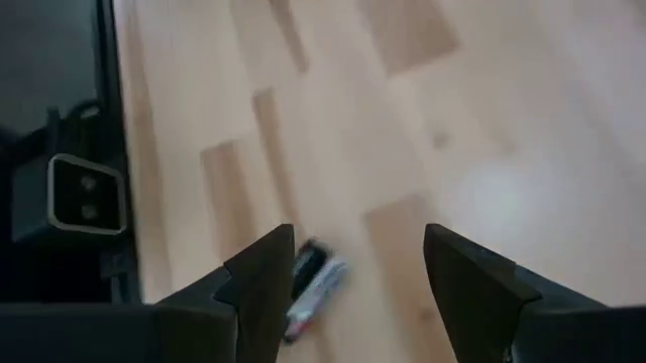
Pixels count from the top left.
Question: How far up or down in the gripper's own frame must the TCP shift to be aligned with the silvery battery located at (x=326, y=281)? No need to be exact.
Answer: The gripper should go 2 in down.

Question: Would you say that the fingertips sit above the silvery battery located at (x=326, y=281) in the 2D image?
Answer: Yes.

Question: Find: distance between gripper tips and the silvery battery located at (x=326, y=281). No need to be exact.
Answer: The gap is 3 in.

